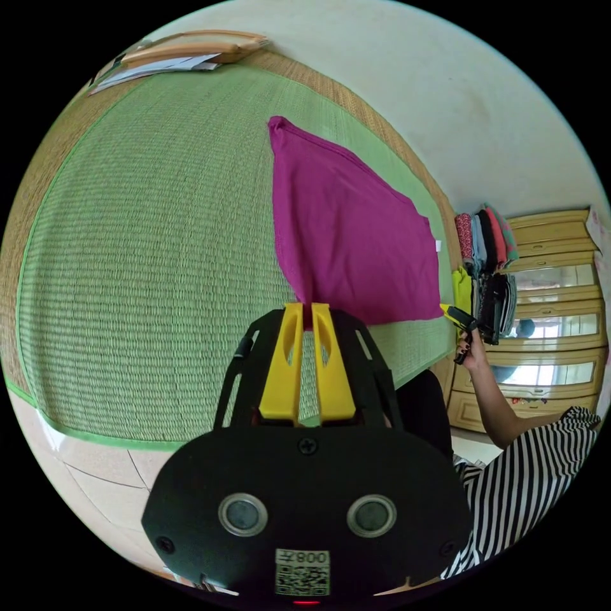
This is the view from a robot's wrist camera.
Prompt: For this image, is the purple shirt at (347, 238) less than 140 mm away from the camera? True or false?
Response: False

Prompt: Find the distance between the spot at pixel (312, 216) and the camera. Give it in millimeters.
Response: 238 mm

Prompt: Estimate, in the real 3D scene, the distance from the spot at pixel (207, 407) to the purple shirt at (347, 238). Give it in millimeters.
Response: 301 mm

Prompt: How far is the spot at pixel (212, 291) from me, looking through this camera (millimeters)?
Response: 174 mm

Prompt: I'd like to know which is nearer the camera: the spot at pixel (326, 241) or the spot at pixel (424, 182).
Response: The spot at pixel (326, 241)

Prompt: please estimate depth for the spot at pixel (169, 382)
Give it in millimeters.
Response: 141 mm

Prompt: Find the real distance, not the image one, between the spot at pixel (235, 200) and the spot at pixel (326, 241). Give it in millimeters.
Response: 138 mm

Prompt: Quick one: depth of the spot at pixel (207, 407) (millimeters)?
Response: 159 mm

